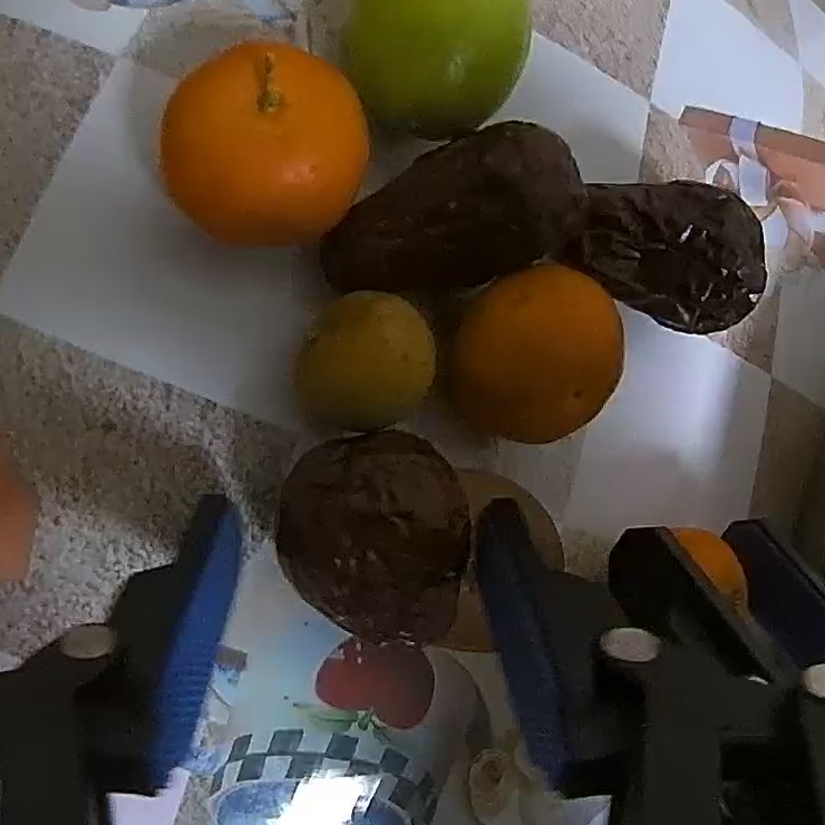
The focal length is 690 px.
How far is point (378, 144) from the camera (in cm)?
15.0
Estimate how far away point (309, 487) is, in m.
0.11
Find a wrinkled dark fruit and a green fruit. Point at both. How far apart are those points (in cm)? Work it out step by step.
Wrinkled dark fruit: at (374, 515), depth ≈ 10.6 cm
Green fruit: at (442, 18), depth ≈ 12.5 cm
Difference across the image ≈ 9.2 cm
Depth difference = 12.5 − 10.6 = 1.9 cm
Straight-line distance = √(difference across the image² + depth difference²) = √(9.2² + 1.9²) = 9.4 cm
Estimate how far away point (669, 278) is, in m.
0.15
